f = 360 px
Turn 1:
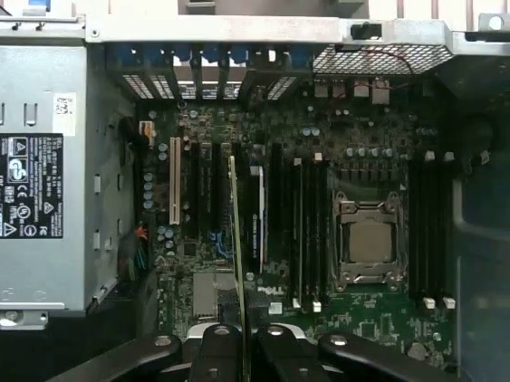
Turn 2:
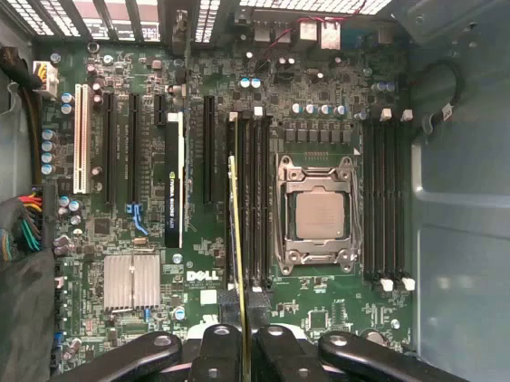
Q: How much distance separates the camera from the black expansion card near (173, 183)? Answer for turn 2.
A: Maybe 23.3 centimetres.
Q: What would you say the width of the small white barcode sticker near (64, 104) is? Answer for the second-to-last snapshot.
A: Looks like 1.4 centimetres.
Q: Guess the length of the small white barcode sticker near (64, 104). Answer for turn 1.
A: Around 2.6 centimetres long.
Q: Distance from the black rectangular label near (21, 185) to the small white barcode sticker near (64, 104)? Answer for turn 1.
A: Roughly 5.6 centimetres in a straight line.
